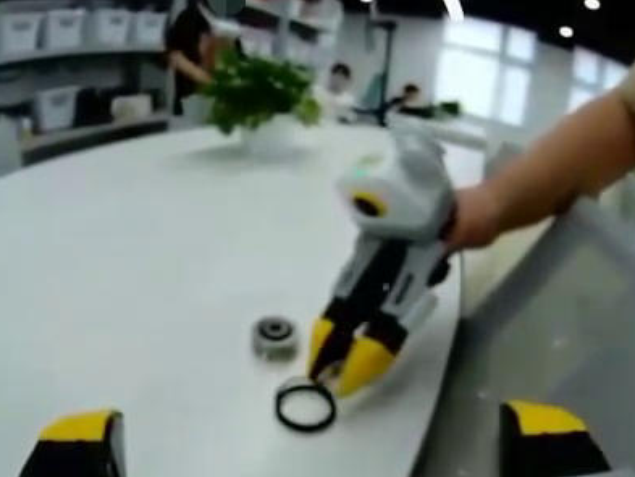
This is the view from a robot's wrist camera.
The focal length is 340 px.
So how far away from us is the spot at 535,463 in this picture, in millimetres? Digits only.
61
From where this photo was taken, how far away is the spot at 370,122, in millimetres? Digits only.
2138
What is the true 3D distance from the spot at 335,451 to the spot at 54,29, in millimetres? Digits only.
2336
